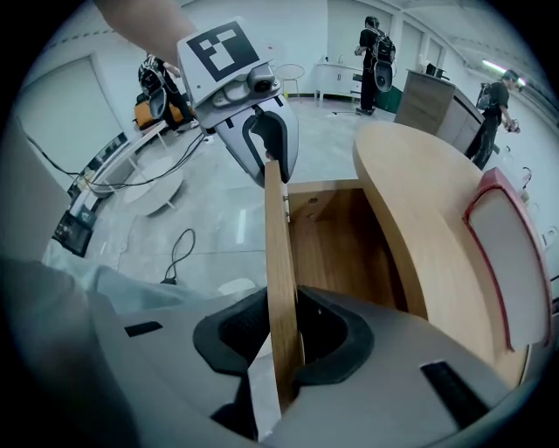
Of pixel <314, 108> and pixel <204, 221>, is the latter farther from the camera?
no
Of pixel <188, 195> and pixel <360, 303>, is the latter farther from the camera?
no
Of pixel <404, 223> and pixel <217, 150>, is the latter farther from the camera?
yes
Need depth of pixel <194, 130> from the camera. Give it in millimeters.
1470 millimetres
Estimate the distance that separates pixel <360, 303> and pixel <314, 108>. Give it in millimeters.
2485 millimetres
